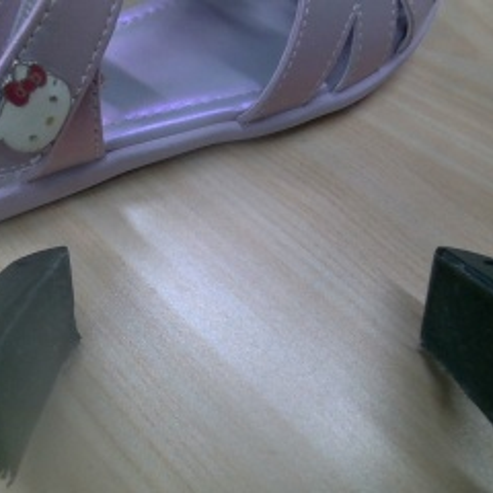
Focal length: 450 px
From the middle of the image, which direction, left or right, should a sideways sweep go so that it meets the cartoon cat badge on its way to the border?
Left.
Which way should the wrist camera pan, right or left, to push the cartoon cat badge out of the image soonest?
Right.
